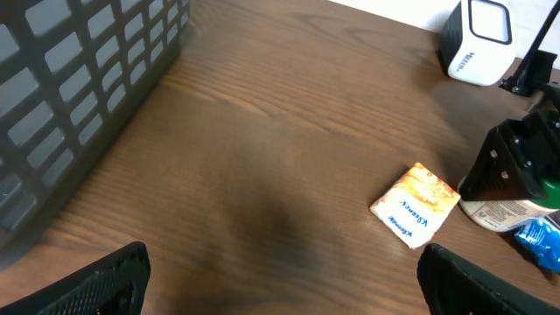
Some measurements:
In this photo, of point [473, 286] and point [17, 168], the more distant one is point [17, 168].
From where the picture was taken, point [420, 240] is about 25.1 centimetres away.
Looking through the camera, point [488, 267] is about 26.8 centimetres away.
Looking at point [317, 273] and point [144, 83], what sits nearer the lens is point [317, 273].
